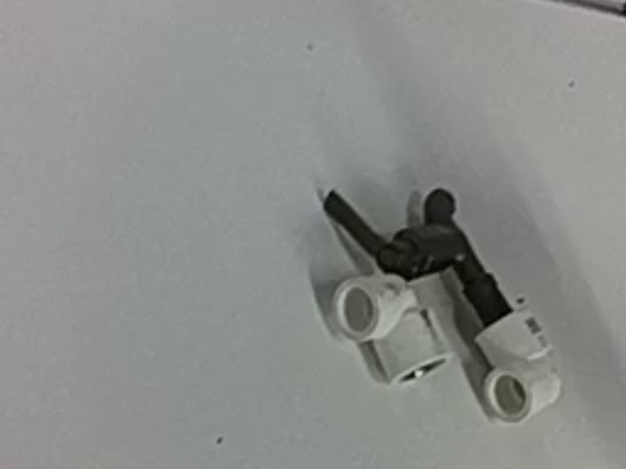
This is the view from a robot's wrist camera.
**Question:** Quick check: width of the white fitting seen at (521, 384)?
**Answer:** 4.0 cm, roughly.

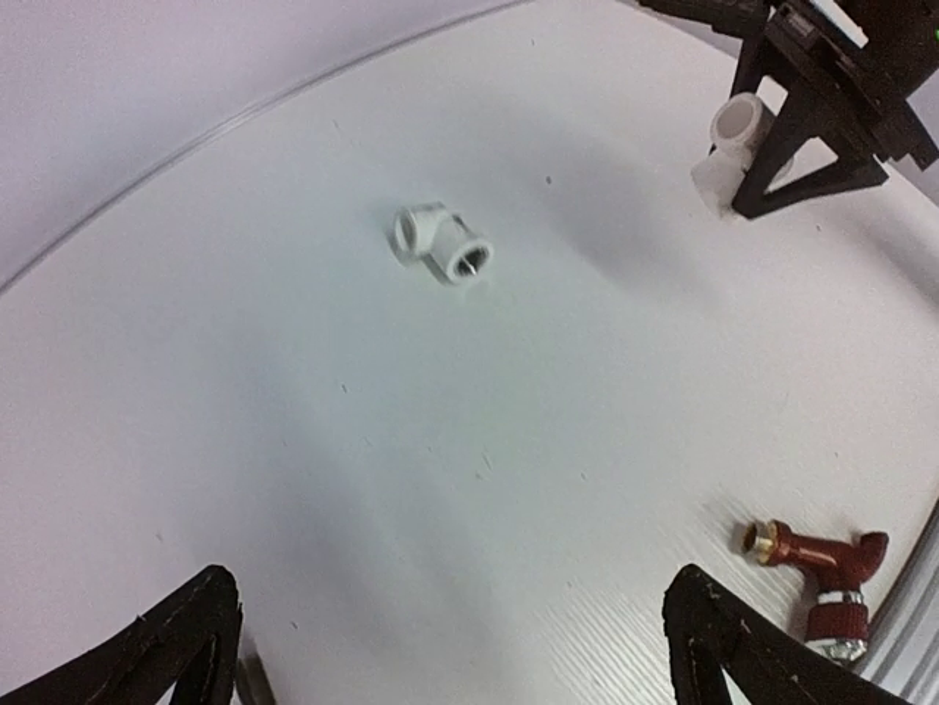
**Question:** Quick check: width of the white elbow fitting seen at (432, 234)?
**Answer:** 3.6 cm, roughly.

